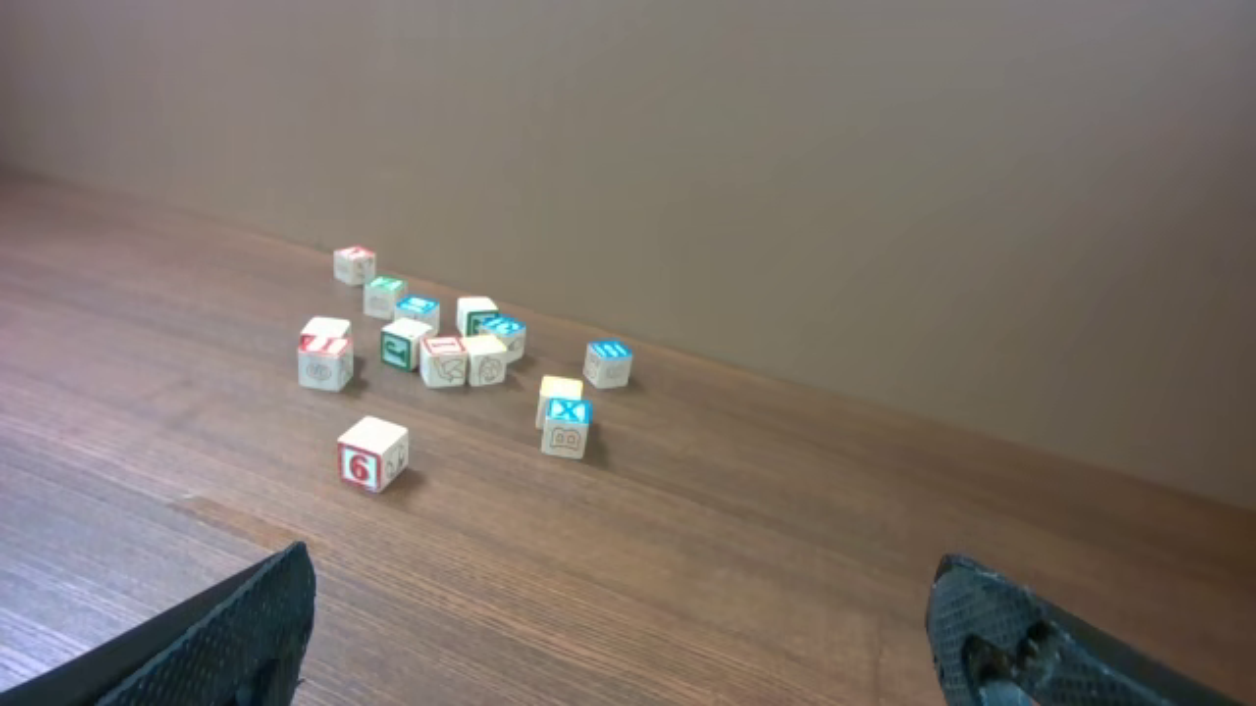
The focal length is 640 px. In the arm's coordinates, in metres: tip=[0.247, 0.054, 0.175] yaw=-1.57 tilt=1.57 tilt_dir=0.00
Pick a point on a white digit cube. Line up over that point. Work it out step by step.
White digit cube: pixel (570, 412)
Spot straight below the gripper: below the picture
Gap right in the picture: about -0.011 m
Gap up in the picture: about 0.312 m
Picture right, in the arm's axes = (cos(yaw), sin(yaw)) = (cos(-1.57), sin(-1.57)) = (0.001, -1.000)
Picture up, in the arm's axes = (-sin(yaw), cos(yaw)) = (1.000, 0.001)
Move = gap right * picture right + gap up * picture up = -0.011 * (0.001, -1.000) + 0.312 * (1.000, 0.001) = (0.312, 0.011) m
New position = tip + move = (0.247, 0.054) + (0.312, 0.011) = (0.559, 0.065) m
Length of the move = sqrt(0.312^2 + 0.011^2) = 0.312 m
Lined up before moving (within 0.02 m)? 0.312 >= 0.02, so no
